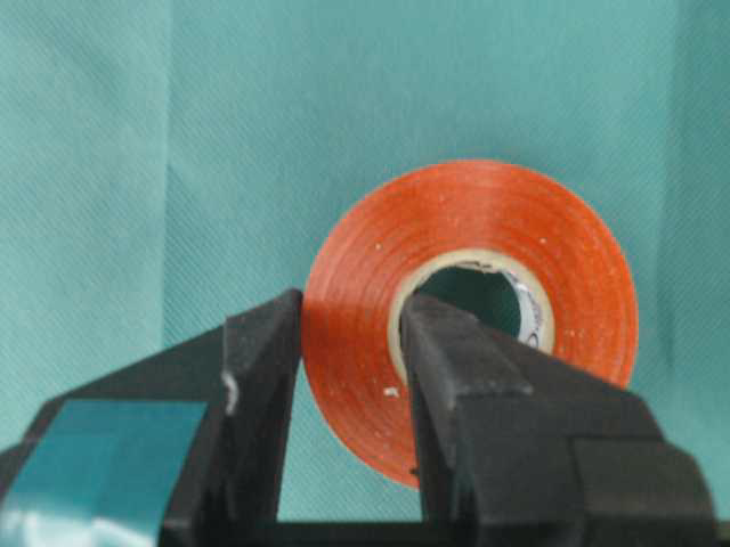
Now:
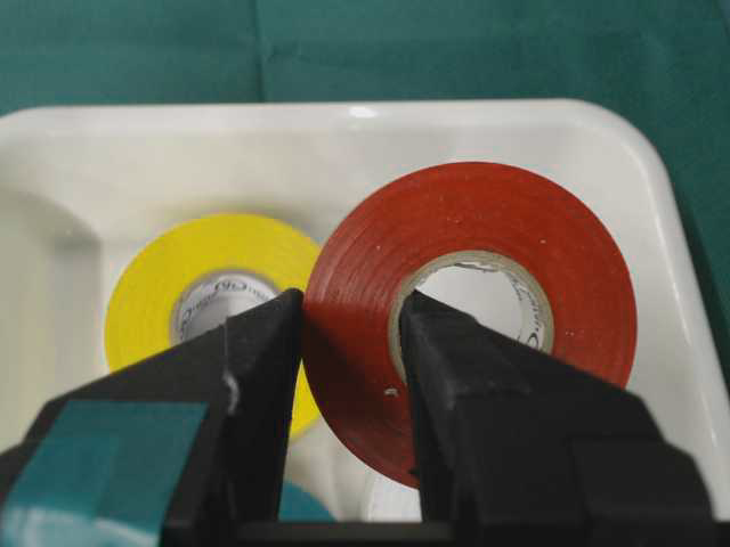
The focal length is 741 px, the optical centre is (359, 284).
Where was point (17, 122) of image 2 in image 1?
out of view
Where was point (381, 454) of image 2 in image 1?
moved
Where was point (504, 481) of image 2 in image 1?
on the gripper
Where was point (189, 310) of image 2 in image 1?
out of view
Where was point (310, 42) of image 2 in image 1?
out of view
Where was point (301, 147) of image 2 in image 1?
out of view
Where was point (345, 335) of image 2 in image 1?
moved
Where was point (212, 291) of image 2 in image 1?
out of view
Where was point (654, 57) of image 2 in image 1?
out of view
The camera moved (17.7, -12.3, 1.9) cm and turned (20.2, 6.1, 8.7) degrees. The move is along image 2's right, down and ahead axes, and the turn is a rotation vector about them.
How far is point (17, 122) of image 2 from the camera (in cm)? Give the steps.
In image 1: out of view, so can't triangulate
Estimated depth ~ 21.4 cm
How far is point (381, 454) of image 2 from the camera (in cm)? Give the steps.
In image 1: it moved, so can't triangulate
Estimated depth ~ 14.5 cm
